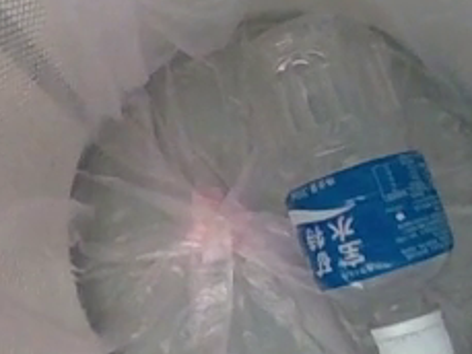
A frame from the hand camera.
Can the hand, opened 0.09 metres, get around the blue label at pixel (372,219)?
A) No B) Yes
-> B
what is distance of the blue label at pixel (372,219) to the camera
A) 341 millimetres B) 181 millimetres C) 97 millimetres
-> A
